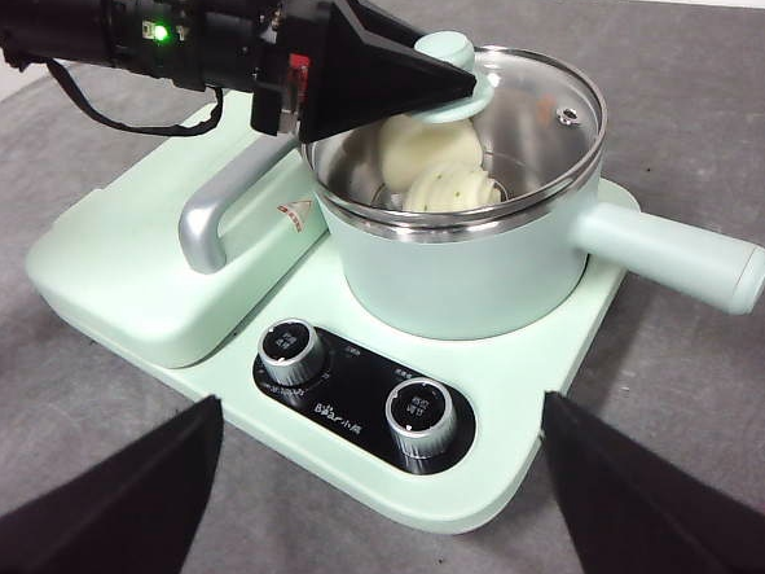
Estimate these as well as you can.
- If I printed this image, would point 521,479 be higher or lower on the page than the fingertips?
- lower
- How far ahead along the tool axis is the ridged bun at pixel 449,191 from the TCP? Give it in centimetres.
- about 20.9 centimetres
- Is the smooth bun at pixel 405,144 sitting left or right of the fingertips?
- right
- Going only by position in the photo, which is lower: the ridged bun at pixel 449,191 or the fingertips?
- the fingertips
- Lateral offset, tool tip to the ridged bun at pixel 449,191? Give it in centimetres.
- 3.7 centimetres to the right
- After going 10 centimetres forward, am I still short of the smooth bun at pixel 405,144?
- yes
